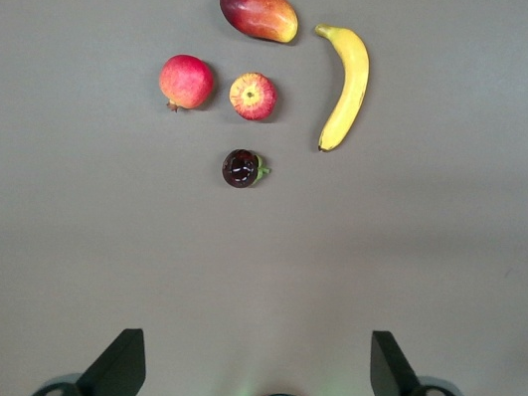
### If something were placed exactly halfway between the uniformly red fruit at 186,82 and the banana, would it appear to the left of the uniformly red fruit at 186,82?
no

### If a spotlight crossed the photo starting at the right edge, would it light the banana before or after lighting the centre?
before

